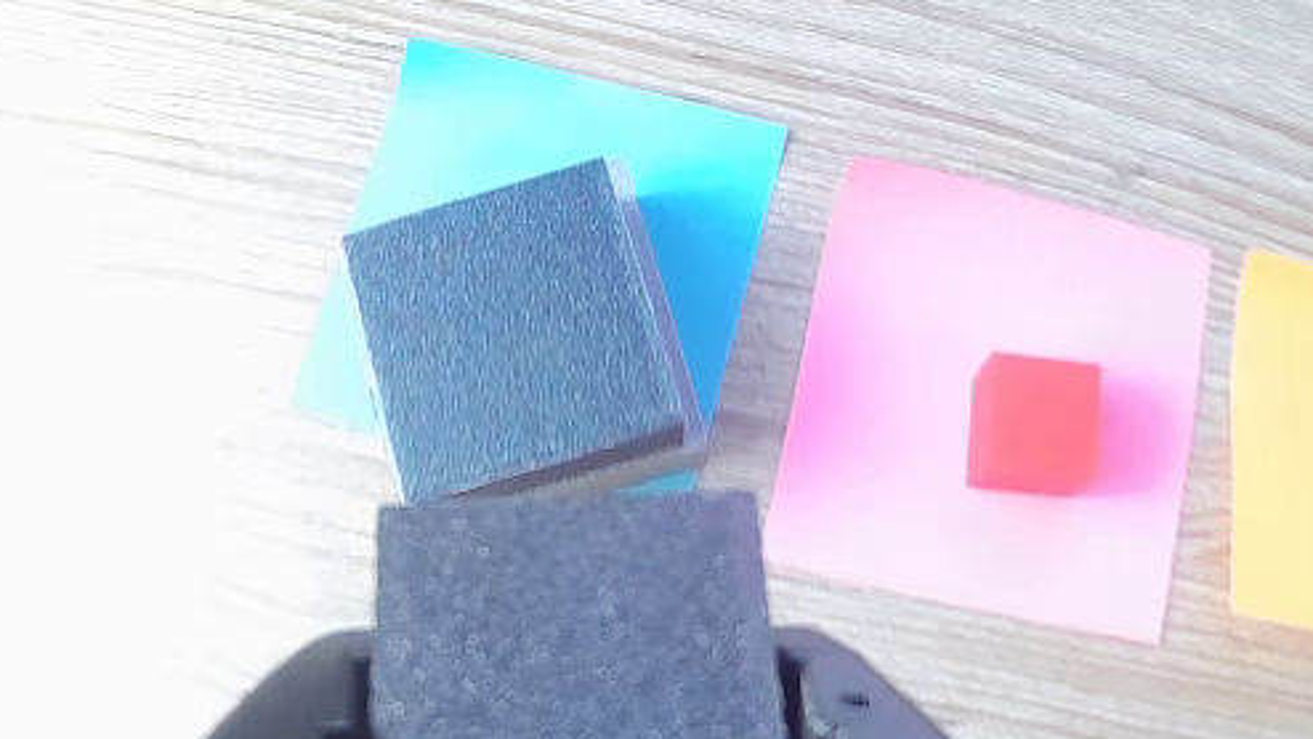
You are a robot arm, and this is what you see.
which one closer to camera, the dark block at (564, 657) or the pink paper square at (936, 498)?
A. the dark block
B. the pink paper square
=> A. the dark block
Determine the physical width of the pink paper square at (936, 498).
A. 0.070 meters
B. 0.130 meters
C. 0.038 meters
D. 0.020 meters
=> B. 0.130 meters
